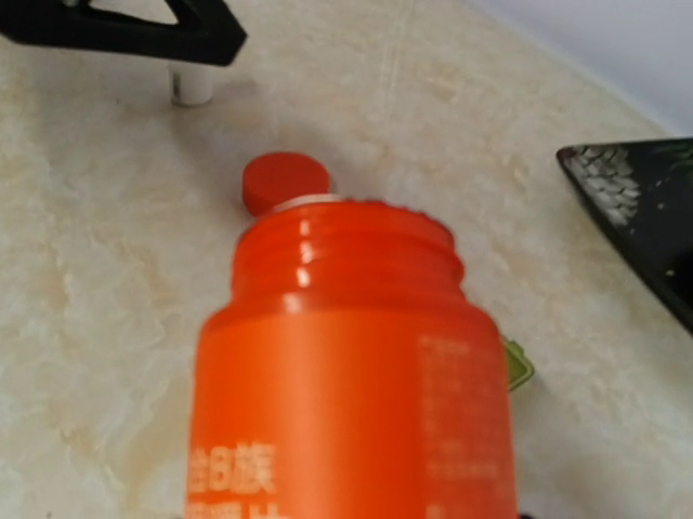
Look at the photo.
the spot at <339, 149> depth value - 38.0 cm
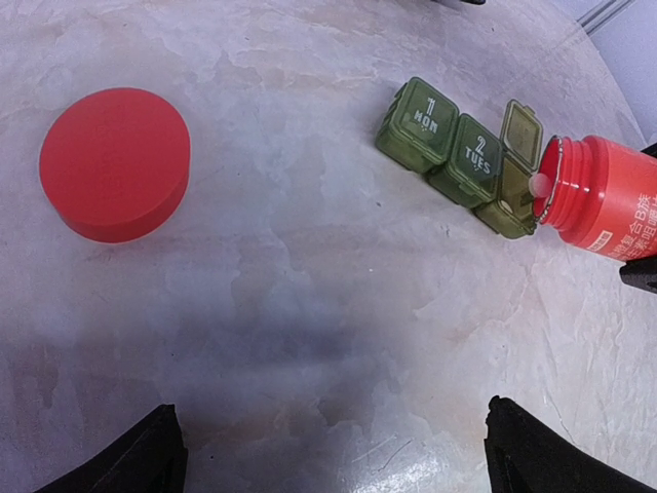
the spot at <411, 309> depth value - 14.2 cm
